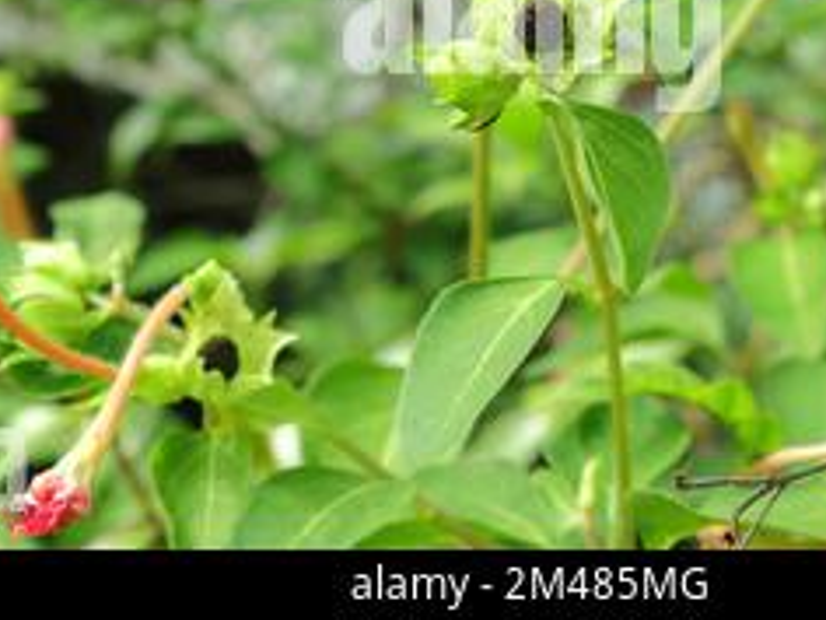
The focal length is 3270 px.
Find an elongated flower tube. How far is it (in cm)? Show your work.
Pixel: (92, 446)
Endpoints: (29, 537), (183, 285)
Apparent span = √((183 − 29)² + (537 − 285)²) = 295 px
True span ≈ 3.3 cm
Depth = focal length × true span / apparent span = 3270 × 3.3 / 295 = 36.6 cm
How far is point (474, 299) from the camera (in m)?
0.397
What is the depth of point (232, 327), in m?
0.402
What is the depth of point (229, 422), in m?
0.416
